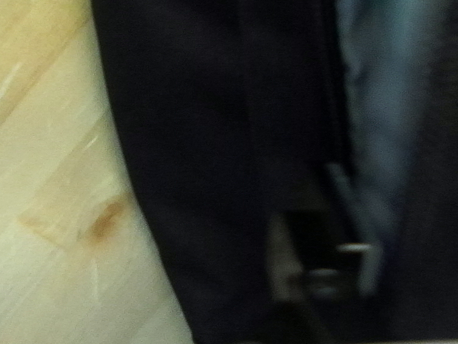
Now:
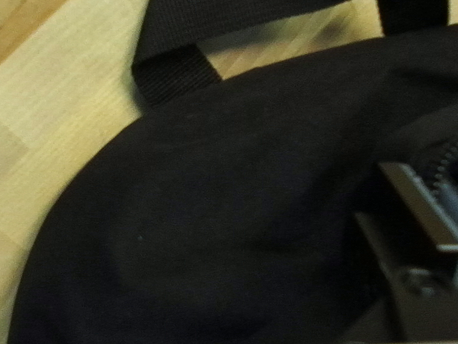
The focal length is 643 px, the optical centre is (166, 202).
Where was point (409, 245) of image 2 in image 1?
on the gripper
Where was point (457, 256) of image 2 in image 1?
on the gripper
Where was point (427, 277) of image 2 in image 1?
on the gripper
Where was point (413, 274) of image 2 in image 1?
on the gripper
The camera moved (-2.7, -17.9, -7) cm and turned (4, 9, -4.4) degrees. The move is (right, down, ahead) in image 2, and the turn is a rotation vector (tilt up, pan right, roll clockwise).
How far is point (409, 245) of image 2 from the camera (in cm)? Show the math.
Match in image 1: it moves with the camera, so can't triangulate
Depth ~ 13.2 cm
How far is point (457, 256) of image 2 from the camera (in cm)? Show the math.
Match in image 1: it moves with the camera, so can't triangulate
Depth ~ 11.8 cm
